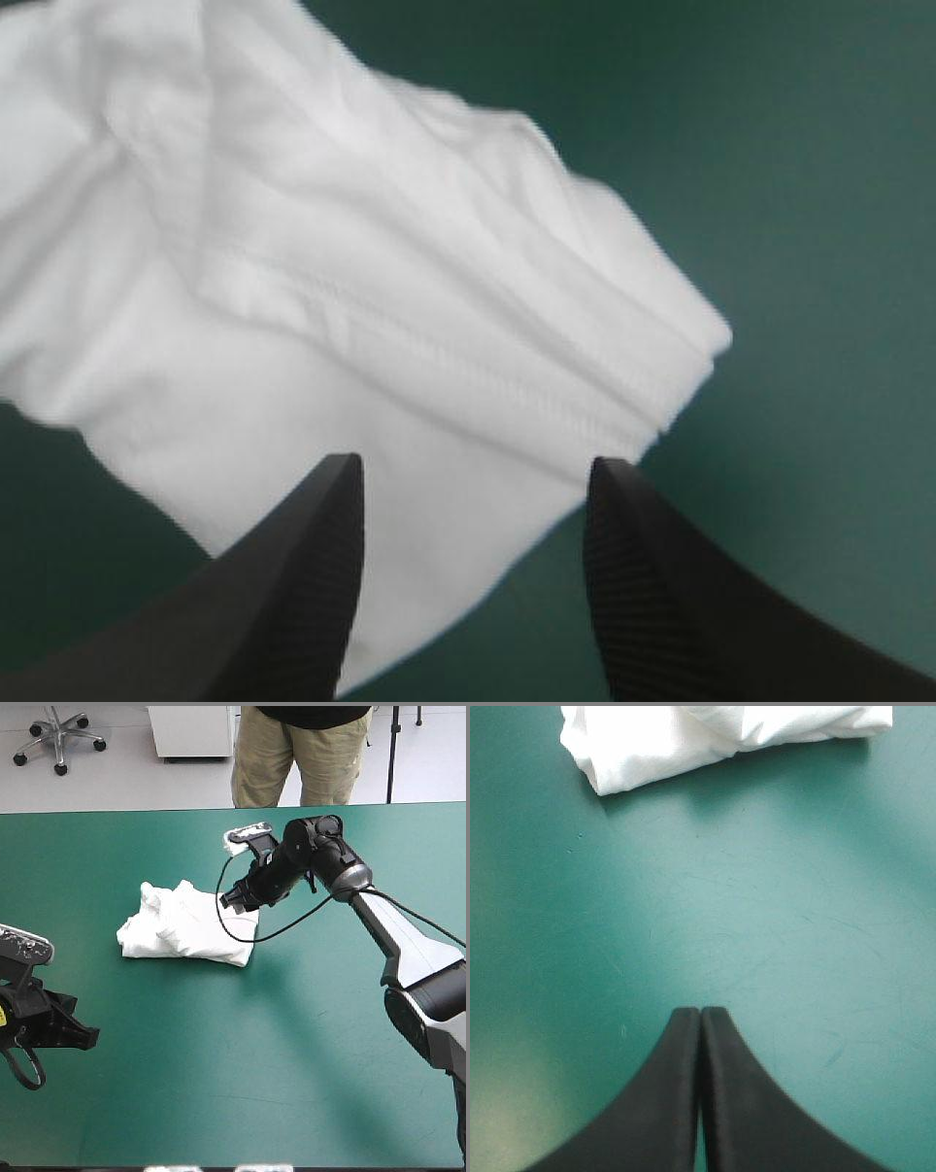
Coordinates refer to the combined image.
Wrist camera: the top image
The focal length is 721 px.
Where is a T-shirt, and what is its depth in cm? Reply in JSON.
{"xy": [338, 307], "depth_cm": 21.8}
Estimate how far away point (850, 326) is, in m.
0.192
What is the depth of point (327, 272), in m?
0.219
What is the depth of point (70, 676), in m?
0.061
